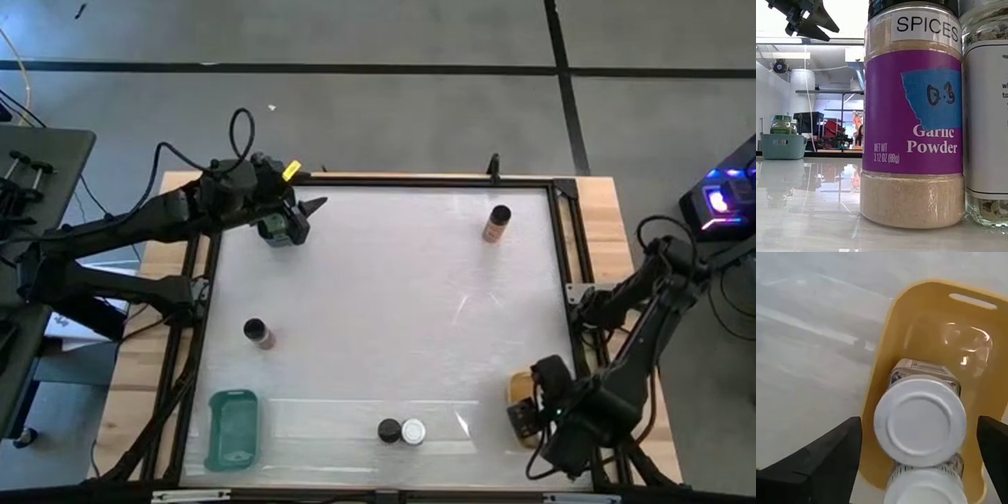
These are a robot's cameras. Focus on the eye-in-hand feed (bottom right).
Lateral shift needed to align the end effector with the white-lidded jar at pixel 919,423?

1 mm to the left

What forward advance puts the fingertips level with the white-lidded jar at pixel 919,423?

Roughly 9 mm

